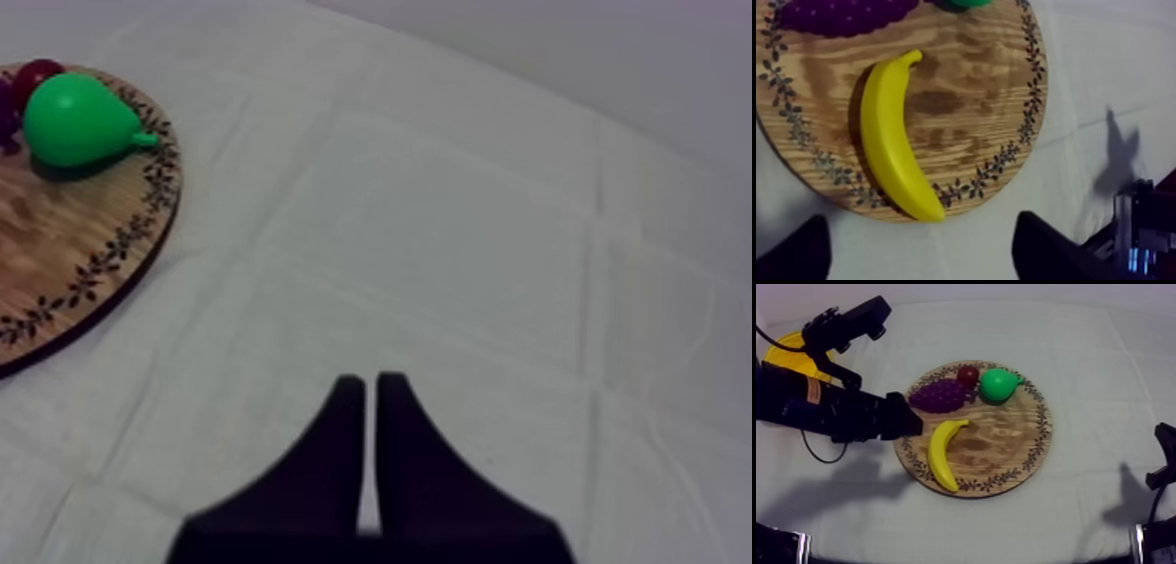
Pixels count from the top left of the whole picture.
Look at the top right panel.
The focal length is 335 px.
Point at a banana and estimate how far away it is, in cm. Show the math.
Pixel: (891, 142)
Edge pixels: (887, 60), (909, 215)
Span in pixels = √((909 - 887)² + (215 - 60)²) = 157 px
True span ≈ 13.4 cm
Distance = focal length · true span / span in pixels = 335 · 13.4 / 157 = 28.6 cm
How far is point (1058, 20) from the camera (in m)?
0.408
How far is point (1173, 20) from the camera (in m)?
0.643
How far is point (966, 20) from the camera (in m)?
0.342
